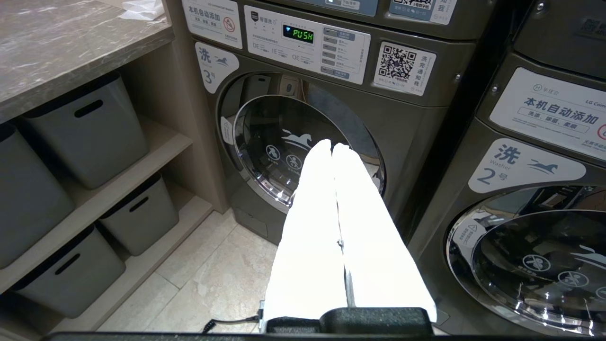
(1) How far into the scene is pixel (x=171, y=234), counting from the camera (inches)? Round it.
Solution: It's about 52 in away.
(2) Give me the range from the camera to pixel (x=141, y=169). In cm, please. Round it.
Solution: Maybe 103 cm.
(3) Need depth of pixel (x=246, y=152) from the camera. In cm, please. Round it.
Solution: Pixel (x=246, y=152) sits about 101 cm away.
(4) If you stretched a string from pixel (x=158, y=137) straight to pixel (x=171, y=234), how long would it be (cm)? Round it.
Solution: 44 cm
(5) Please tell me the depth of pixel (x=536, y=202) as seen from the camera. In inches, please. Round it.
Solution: Pixel (x=536, y=202) sits about 24 in away.
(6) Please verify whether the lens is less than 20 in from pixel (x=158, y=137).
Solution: no
